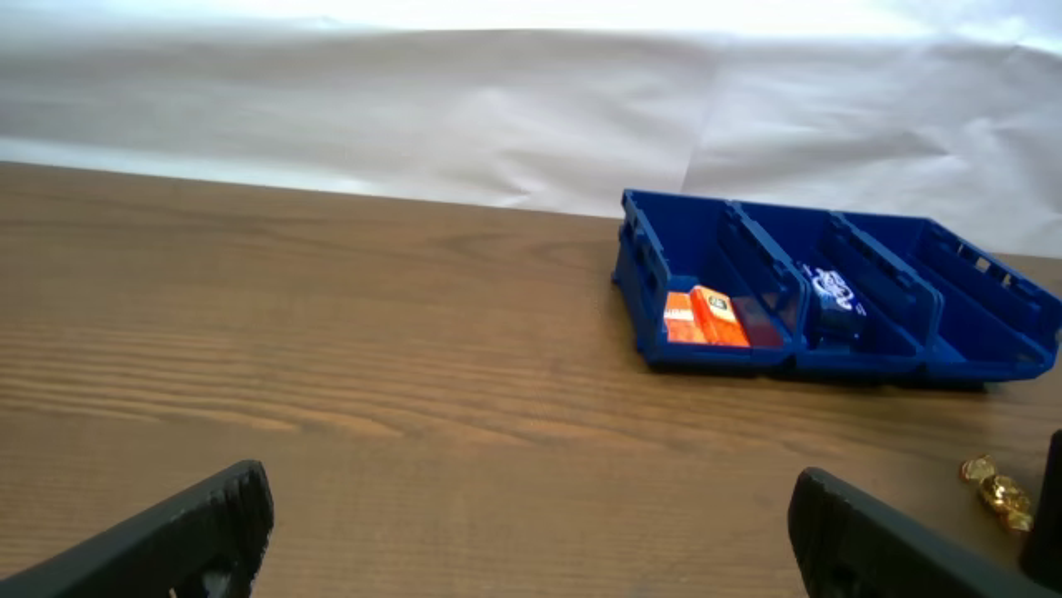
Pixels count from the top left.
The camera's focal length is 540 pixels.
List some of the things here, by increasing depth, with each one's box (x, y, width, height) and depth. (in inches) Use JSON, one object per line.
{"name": "blue plastic bin", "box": [614, 189, 448, 193], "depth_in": 14.6}
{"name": "orange box", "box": [664, 286, 86, 61], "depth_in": 16.2}

